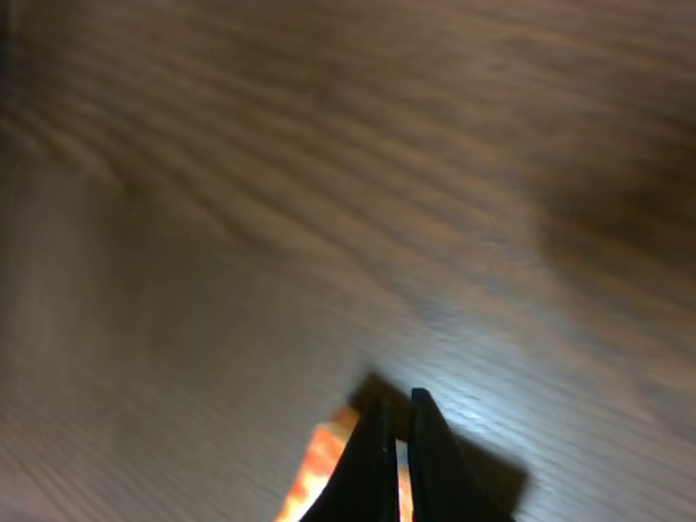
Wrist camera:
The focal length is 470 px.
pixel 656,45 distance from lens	0.139 m
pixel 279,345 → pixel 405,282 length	0.064 m
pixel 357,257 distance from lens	0.187 m
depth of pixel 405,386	0.179 m
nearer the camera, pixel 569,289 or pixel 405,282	Pixel 569,289
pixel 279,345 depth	0.205 m
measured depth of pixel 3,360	0.290 m
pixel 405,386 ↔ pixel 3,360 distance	0.248 m
